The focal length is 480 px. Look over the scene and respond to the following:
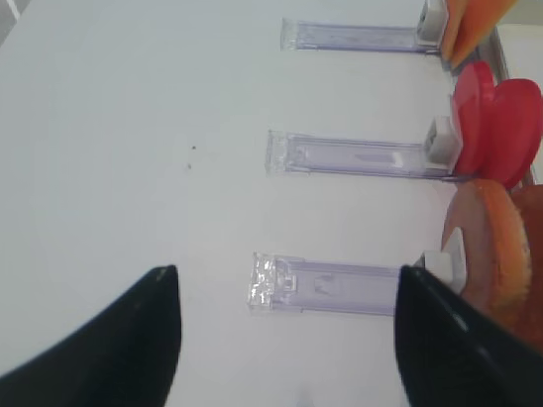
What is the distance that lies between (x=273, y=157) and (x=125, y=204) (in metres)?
0.121

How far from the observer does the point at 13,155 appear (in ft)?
1.322

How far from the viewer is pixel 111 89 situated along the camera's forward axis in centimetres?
44.0

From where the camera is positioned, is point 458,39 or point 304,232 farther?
point 458,39

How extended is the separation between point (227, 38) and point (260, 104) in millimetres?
97

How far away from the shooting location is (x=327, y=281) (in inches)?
13.22

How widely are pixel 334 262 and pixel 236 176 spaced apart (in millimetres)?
105

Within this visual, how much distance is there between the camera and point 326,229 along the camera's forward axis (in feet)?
1.174

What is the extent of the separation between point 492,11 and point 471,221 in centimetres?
21.6

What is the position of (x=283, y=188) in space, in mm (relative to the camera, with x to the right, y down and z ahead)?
(10, -12, 378)

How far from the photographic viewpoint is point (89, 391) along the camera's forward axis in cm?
7.2

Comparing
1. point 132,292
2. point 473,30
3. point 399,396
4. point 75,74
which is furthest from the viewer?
point 75,74

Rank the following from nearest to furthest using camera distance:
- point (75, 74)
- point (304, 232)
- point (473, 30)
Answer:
point (304, 232) → point (473, 30) → point (75, 74)

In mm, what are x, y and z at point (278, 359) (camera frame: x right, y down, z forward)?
(5, 97, 310)

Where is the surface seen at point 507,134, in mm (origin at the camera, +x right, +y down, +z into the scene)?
(160, -47, 325)

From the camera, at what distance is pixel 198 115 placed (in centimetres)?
42.1

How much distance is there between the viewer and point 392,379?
30.1 cm

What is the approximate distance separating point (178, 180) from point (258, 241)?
3.30 inches

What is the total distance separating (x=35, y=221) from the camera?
368mm

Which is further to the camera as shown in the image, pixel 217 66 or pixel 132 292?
pixel 217 66

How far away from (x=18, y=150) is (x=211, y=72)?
176 mm

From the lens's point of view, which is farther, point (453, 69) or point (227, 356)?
point (453, 69)

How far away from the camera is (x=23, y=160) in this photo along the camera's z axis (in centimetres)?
39.9
